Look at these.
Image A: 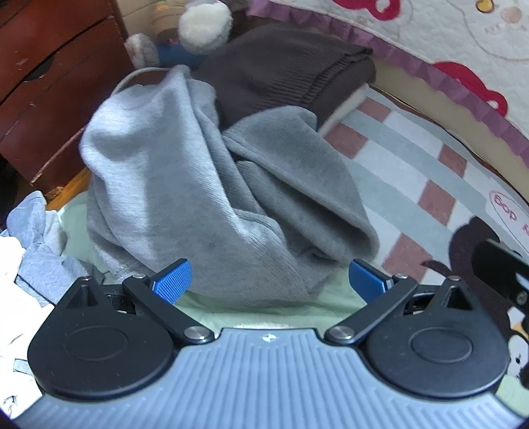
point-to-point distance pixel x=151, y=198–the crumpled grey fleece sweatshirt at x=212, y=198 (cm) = 9.7
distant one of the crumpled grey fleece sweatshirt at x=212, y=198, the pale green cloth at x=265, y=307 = pale green cloth
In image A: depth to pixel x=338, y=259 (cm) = 28.5
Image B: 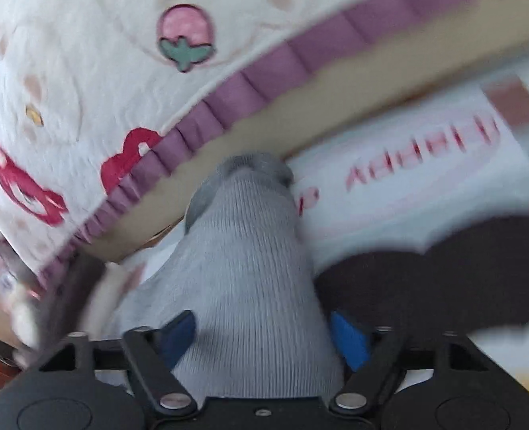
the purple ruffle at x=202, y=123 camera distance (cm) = 34.1
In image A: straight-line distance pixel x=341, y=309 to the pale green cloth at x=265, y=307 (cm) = 9.5
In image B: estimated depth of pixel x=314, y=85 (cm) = 28.4
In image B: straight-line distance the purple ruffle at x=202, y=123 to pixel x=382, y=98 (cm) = 20.5
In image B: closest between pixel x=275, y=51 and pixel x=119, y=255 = pixel x=275, y=51
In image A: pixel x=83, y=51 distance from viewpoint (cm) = 28.2
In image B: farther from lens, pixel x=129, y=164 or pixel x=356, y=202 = pixel x=129, y=164
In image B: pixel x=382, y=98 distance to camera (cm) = 27.8
